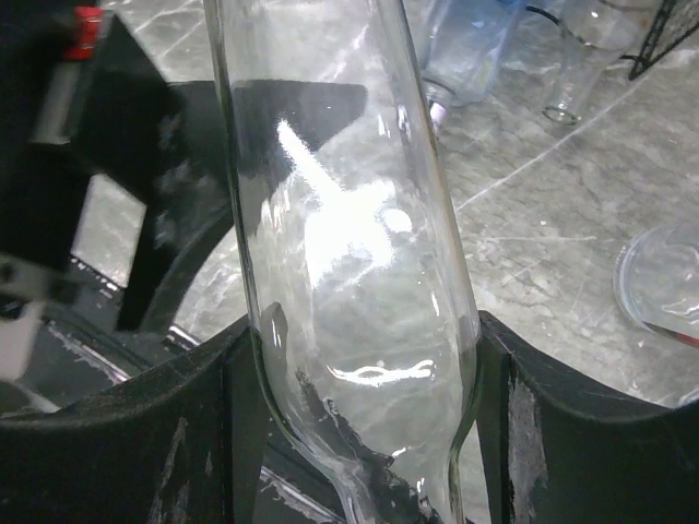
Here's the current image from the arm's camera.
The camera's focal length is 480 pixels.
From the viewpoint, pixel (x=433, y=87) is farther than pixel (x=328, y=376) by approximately 214 mm.
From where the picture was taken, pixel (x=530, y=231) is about 390 mm away.
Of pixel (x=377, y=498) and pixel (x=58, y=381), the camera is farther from pixel (x=58, y=381).
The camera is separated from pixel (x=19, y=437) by 48 mm.
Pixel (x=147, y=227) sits 180 mm from the camera.
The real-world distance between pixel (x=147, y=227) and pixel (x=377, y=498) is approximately 123 mm.
